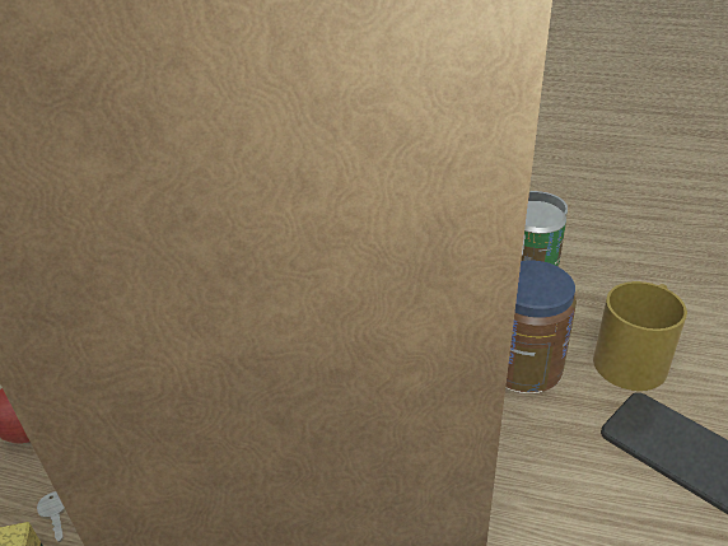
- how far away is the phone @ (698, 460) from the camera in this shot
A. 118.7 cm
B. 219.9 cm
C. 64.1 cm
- C
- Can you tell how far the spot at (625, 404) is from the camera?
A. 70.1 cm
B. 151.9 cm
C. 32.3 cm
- A
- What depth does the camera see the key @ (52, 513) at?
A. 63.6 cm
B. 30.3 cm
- A
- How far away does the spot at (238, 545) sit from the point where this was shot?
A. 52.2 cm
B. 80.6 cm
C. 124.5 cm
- A
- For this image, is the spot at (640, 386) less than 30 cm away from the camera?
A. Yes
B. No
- B
